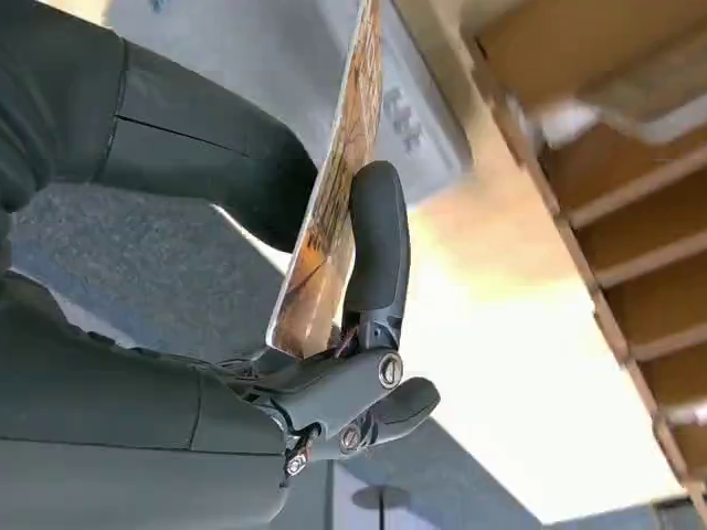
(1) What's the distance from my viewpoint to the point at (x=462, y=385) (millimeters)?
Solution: 339 millimeters.
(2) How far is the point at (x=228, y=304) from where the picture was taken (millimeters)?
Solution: 1436 millimeters.
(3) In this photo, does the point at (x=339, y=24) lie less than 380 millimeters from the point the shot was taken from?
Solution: Yes.
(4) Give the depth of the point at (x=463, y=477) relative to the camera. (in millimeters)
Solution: 2181 millimeters.
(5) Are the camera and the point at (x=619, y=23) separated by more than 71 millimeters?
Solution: Yes.
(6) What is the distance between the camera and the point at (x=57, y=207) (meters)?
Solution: 1.182 meters.
